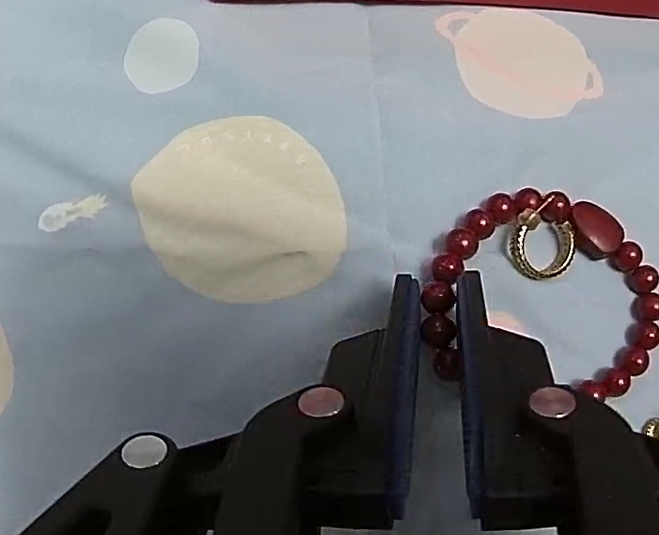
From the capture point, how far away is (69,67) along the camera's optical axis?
154 mm

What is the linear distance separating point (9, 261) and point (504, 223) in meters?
0.132

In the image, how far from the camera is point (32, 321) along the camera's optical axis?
13.5 centimetres

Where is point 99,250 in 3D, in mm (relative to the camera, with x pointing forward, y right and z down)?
(141, -59, -2)

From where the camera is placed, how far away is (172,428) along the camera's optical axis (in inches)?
5.12

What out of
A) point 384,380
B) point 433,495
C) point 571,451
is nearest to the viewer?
point 571,451

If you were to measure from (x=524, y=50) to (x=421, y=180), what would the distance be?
5.5 centimetres

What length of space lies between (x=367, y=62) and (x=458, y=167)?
0.132 feet

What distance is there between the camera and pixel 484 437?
0.077 m

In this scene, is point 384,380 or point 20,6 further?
point 20,6

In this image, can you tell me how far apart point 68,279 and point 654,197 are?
0.528ft

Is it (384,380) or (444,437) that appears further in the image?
(444,437)

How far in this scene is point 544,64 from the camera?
0.156 m

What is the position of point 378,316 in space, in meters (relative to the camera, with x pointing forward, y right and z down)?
(0.137, 0.011, 0.012)

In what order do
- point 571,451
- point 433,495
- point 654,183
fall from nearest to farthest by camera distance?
point 571,451
point 433,495
point 654,183

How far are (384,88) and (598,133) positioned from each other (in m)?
0.064

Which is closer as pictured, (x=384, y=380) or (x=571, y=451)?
(x=571, y=451)

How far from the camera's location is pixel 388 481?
0.237 ft

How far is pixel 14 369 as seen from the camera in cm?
13.2

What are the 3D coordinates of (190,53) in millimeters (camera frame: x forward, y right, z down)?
(156, -42, -59)

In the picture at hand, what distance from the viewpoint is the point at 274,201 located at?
0.145m

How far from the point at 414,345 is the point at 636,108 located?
111 mm

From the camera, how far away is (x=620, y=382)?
129 millimetres
